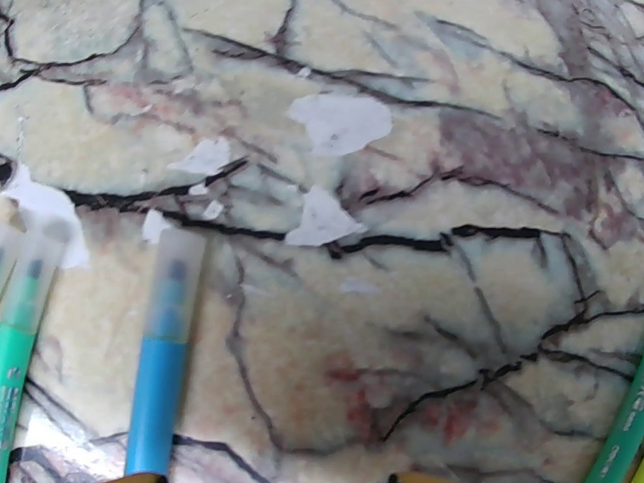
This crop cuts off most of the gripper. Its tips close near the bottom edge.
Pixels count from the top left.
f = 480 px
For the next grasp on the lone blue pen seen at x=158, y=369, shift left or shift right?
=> left
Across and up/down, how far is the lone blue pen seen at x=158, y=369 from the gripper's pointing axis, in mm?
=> 41 to the left and 22 down
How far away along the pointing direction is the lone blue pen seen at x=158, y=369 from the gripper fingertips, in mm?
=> 49
